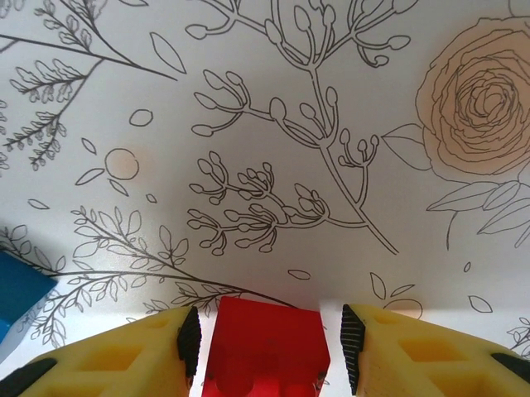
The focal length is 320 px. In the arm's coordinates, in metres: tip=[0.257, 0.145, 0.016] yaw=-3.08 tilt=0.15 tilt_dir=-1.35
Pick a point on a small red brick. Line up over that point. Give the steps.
Small red brick: at (267, 351)
Spot straight below the gripper: (271, 321)
Offset right in the picture ≈ -0.001 m
Offset up in the picture ≈ -0.002 m
Picture right, in the arm's axes = (cos(yaw), sin(yaw)) = (cos(-3.08), sin(-3.08)) = (-0.998, -0.062)
Picture up, in the arm's axes = (-sin(yaw), cos(yaw)) = (0.062, -0.998)
Move = offset right * picture right + offset up * picture up = -0.001 * (-0.998, -0.062) + (-0.002) * (0.062, -0.998) = (0.001, 0.002) m
Goal = tip + move = (0.257, 0.145) + (0.001, 0.002) = (0.258, 0.147) m
Distance to move = sqrt(0.001^2 + 0.002^2) = 0.002 m
Lined up before moving (within 0.02 m)? 0.002 < 0.02, so yes
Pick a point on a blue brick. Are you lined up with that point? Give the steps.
Blue brick: at (18, 289)
Spot straight below the gripper: (271, 321)
Offset right in the picture ≈ -0.070 m
Offset up in the picture ≈ 0.012 m
Picture right, in the arm's axes = (cos(yaw), sin(yaw)) = (cos(-3.08), sin(-3.08)) = (-0.998, -0.062)
Picture up, in the arm's axes = (-sin(yaw), cos(yaw)) = (0.062, -0.998)
Move = offset right * picture right + offset up * picture up = -0.070 * (-0.998, -0.062) + 0.012 * (0.062, -0.998) = (0.071, -0.008) m
Goal = tip + move = (0.257, 0.145) + (0.071, -0.008) = (0.328, 0.137) m
Distance to move = sqrt(0.071^2 + (-0.008)^2) = 0.071 m
Lined up (within 0.02 m)? 0.071 >= 0.02, so no
